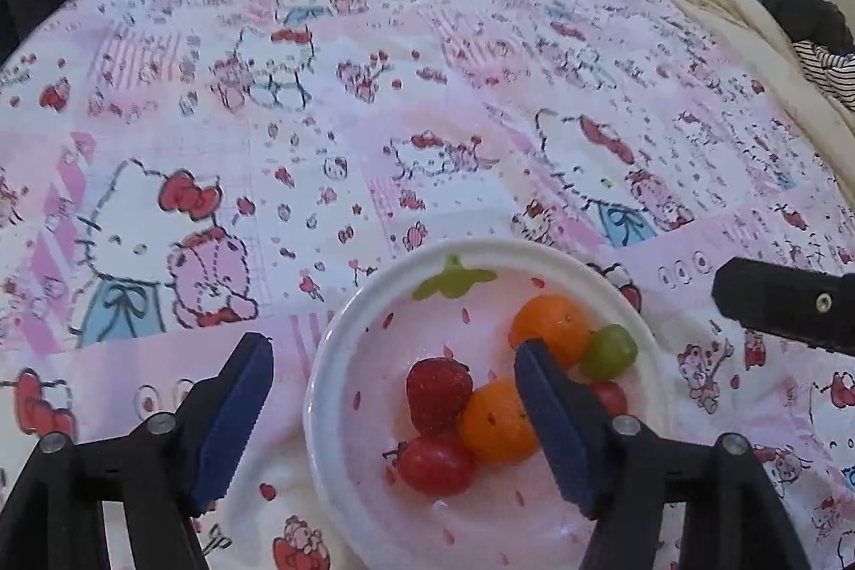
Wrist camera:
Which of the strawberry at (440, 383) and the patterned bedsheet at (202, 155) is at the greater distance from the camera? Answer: The patterned bedsheet
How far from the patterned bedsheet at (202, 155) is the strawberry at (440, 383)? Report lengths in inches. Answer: 8.1 inches
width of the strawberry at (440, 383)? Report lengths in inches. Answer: 1.1 inches
